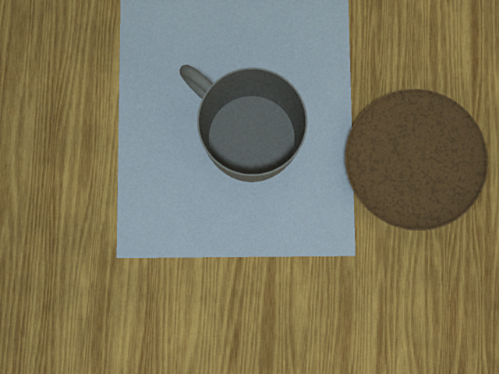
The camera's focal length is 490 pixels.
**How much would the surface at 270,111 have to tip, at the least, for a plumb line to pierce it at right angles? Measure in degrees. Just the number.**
0

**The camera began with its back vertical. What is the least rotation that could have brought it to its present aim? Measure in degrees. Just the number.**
85

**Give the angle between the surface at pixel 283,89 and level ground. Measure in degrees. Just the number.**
89

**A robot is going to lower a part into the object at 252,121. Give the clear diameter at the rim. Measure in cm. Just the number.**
8

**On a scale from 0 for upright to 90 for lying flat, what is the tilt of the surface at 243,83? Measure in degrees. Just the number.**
2

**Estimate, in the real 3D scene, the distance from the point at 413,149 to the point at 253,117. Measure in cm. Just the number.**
15

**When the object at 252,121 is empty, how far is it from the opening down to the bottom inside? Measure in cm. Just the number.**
7

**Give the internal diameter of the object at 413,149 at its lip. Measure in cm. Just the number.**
13

